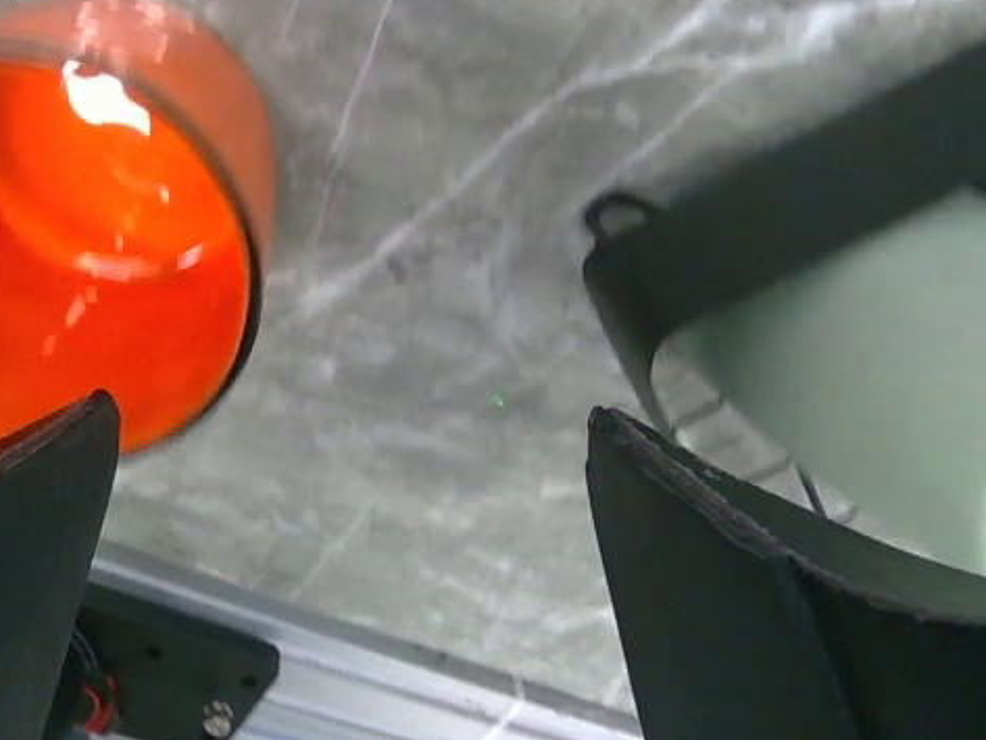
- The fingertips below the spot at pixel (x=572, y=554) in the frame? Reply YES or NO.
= NO
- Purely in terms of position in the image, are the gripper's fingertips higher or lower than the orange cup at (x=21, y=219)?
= lower
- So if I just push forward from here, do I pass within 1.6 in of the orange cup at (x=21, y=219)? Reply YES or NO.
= NO
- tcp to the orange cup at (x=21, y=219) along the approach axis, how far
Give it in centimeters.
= 8.4
